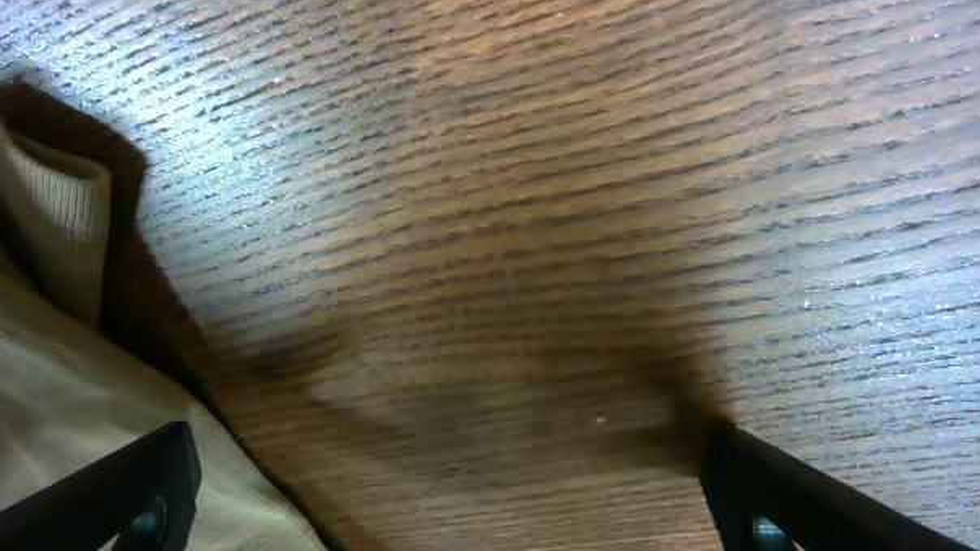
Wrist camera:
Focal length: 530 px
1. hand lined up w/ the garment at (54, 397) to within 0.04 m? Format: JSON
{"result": false}
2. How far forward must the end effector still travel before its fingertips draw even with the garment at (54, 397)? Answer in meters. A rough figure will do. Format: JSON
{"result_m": 0.01}
